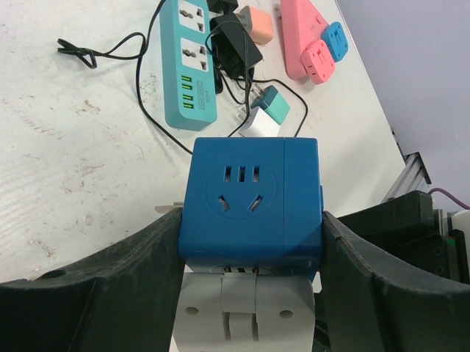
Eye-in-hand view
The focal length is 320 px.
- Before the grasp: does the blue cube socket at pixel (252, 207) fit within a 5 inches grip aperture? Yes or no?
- yes
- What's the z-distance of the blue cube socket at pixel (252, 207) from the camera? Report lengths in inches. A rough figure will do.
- ~5 inches
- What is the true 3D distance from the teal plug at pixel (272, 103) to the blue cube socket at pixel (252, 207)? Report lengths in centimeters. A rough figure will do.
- ~33 centimeters
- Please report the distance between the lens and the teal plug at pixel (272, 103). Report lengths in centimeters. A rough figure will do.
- ~44 centimeters
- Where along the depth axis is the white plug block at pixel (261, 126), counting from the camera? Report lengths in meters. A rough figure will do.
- ~0.42 meters
